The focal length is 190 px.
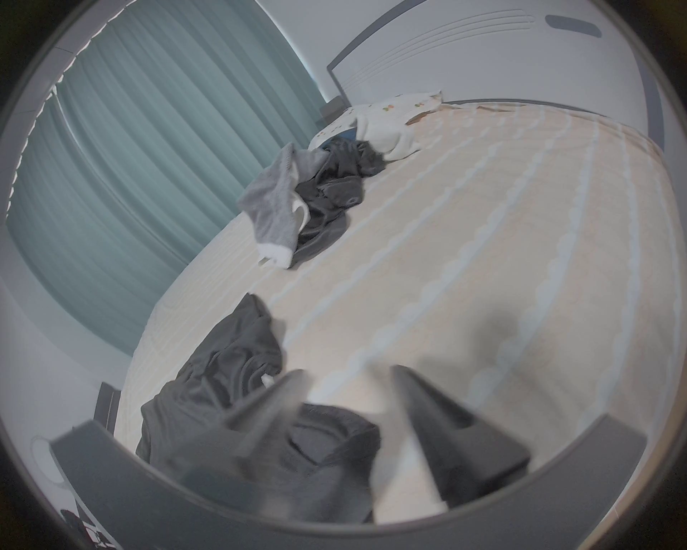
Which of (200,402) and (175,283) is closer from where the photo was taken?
(200,402)

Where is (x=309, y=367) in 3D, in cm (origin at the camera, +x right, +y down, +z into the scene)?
(-3.1, 8.7, 16.2)

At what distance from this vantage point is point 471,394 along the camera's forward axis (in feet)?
0.297

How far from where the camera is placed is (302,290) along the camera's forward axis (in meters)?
0.237

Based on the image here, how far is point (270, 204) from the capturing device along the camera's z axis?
0.316 metres

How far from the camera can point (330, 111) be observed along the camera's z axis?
41.59 inches

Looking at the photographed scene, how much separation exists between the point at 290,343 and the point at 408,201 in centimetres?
24.4

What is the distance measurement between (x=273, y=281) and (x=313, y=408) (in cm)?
20.6

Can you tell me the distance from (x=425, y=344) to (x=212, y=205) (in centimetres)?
160.9

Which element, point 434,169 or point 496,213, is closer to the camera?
point 496,213

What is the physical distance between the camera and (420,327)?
0.137 m

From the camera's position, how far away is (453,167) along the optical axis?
0.249 m

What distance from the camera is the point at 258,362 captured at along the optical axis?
6.89 inches

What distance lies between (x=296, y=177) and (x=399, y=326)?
0.278 m

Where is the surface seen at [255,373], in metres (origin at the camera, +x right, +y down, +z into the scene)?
(-0.090, 0.100, 0.167)

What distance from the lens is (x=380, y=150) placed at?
351 mm

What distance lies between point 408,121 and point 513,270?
666 mm

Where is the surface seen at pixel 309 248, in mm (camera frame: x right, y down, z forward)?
(-48, -39, 265)

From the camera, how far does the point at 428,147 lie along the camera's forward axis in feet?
1.110

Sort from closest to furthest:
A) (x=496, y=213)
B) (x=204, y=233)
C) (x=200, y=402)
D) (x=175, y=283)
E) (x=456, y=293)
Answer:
(x=456, y=293)
(x=496, y=213)
(x=200, y=402)
(x=175, y=283)
(x=204, y=233)

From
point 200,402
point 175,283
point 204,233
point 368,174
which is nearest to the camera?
point 200,402

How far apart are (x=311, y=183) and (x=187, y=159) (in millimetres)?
1381
